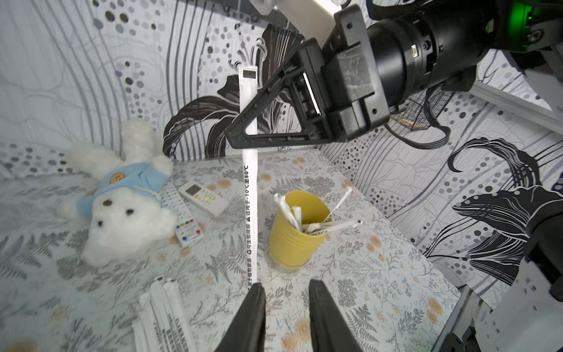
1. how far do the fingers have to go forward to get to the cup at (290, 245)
8.6 in.
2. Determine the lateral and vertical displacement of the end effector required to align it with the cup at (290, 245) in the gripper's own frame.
0.4 in to the right, 7.5 in down.
